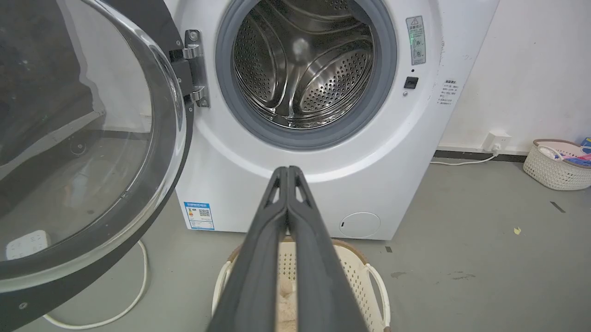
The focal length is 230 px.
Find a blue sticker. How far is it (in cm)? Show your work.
Location: (197, 210)
Edge pixels: (188, 218), (211, 213)
Size in pixels = sqrt((211 - 188)**2 + (218 - 213)**2) = 24 px
Actual size ~ 6.6 cm
Distance = focal length * actual size / size in pixels = 230 * 6.6 / 24 = 63.2 cm
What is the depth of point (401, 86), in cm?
43.1
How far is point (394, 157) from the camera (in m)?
0.496
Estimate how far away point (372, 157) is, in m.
0.509
